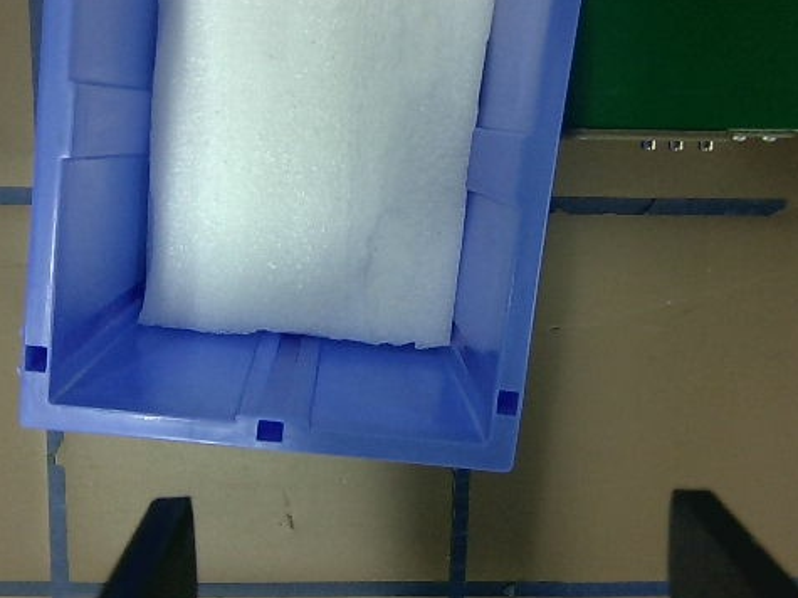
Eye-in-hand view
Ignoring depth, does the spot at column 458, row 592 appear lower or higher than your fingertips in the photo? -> lower
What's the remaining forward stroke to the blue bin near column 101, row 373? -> 18.5cm
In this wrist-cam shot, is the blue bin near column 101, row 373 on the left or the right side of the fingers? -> left
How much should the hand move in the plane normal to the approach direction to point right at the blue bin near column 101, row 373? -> left: 13.2cm and down: 2.6cm
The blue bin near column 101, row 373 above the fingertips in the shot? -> yes
